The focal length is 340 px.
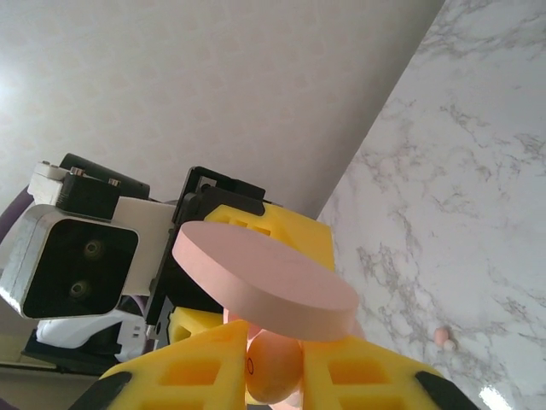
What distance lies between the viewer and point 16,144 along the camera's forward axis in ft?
1.862

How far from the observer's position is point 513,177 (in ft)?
1.261

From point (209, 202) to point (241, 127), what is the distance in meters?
0.526

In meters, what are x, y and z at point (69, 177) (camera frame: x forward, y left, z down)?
(0.140, 0.085, -0.013)

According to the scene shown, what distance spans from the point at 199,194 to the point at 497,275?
1.171 ft

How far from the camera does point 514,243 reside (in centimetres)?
36.1

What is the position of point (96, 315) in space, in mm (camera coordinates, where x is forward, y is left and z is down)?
(149, 78, 48)

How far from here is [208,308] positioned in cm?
17.1

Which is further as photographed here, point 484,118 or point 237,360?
point 484,118

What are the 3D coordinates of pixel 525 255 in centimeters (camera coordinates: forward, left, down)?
(34.9, -26.3, 5.0)

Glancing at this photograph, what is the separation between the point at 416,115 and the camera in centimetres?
55.7

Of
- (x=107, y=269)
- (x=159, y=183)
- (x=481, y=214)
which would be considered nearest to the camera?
(x=107, y=269)

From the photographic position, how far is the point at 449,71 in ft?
1.715

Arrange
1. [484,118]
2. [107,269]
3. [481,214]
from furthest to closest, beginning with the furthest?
[484,118], [481,214], [107,269]

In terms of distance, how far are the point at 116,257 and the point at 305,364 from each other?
4.43 inches

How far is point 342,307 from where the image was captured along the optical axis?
76 millimetres

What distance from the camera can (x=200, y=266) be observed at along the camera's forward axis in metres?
0.083

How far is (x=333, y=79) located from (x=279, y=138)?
157mm

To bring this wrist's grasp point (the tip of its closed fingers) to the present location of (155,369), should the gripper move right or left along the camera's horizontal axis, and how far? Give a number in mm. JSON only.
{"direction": "left", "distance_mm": 23}

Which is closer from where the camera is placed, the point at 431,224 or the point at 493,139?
the point at 493,139

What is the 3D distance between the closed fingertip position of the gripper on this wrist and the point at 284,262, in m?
0.021

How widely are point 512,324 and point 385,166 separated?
317mm

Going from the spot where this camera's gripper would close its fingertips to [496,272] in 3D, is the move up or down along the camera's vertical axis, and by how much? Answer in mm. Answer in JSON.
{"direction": "down", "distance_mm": 37}

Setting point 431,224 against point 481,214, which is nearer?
point 481,214

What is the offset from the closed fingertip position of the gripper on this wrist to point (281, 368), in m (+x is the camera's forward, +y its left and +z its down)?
(-0.010, -0.002, 0.004)

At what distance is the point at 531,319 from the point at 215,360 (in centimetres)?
37.8

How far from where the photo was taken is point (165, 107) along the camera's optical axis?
59.9 centimetres
